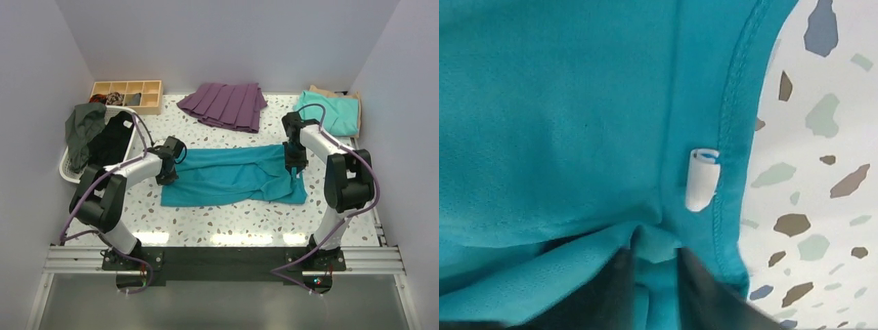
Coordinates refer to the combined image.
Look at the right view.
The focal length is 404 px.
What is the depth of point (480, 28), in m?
0.118
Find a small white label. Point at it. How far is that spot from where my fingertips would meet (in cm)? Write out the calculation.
Where the fingertips would meet: pixel (653, 253), depth: about 14.9 cm
Small white label: pixel (700, 178), depth: about 16.8 cm
Ahead = object depth - fingertip depth = 16.8 - 14.9 = 1.9 cm
Right of the fingertips: about 1.9 cm
Down from the fingertips: about -2.9 cm
Total distance = sqrt(ahead^2 + right^2 + down^2) = sqrt(1.9^2 + 1.9^2 + (-2.9)^2) = 4.0 cm
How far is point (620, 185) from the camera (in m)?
0.169
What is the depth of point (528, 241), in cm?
16.8
